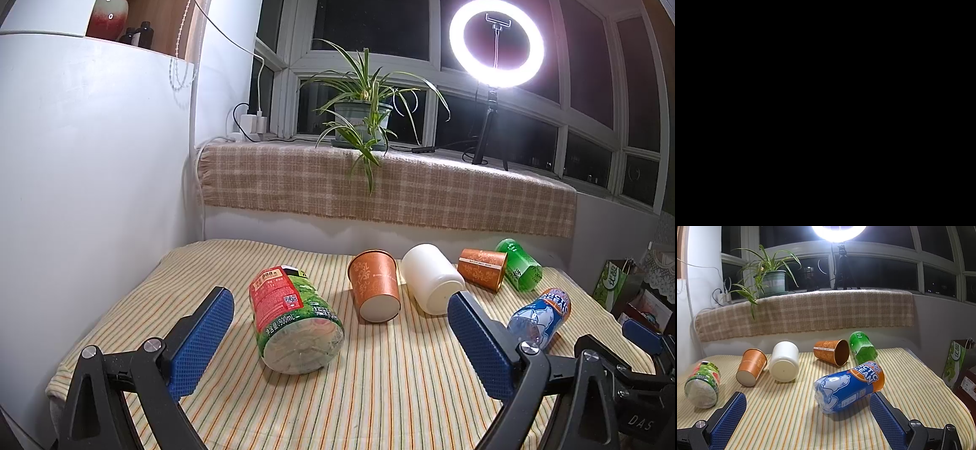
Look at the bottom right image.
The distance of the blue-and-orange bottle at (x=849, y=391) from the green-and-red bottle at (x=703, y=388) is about 28.4 centimeters.
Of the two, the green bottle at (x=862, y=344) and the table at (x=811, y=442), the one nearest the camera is the table.
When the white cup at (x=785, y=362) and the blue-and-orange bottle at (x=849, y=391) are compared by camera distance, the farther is the white cup.
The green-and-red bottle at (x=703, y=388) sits 24.2 centimeters from the camera.
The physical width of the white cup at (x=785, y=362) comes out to 6.5 centimeters.
